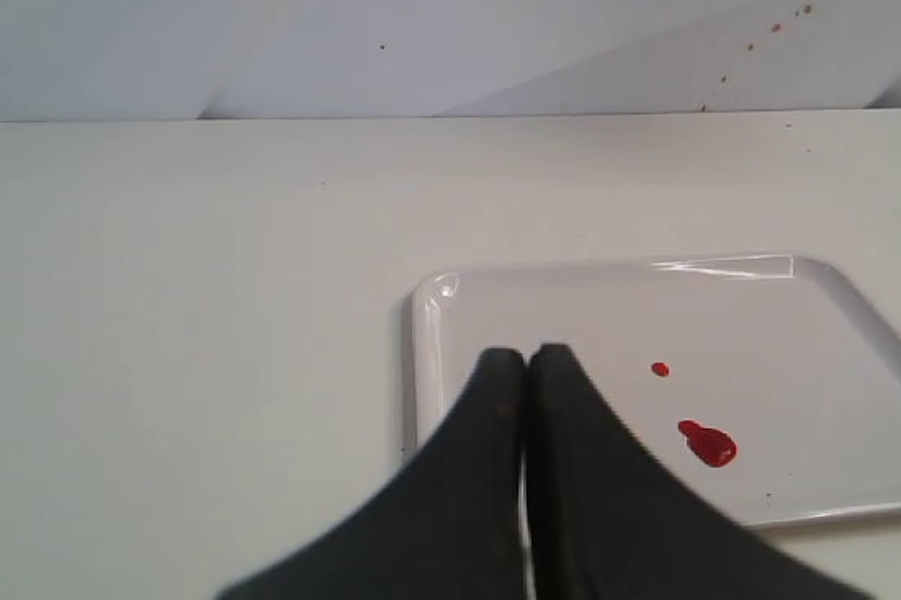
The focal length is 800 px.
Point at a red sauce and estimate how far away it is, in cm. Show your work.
Pixel: (713, 447)
Edges: (688, 420), (729, 462)
Span in the image = √((729 - 688)² + (462 - 420)²) = 59 px
True span ≈ 2.6 cm
Distance = focal length × true span / span in the image = 800 × 2.6 / 59 = 35.3 cm
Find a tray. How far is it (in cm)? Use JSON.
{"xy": [775, 355], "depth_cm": 42.0}
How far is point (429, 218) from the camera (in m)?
0.54
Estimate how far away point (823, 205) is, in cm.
56.7
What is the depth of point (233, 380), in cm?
39.9
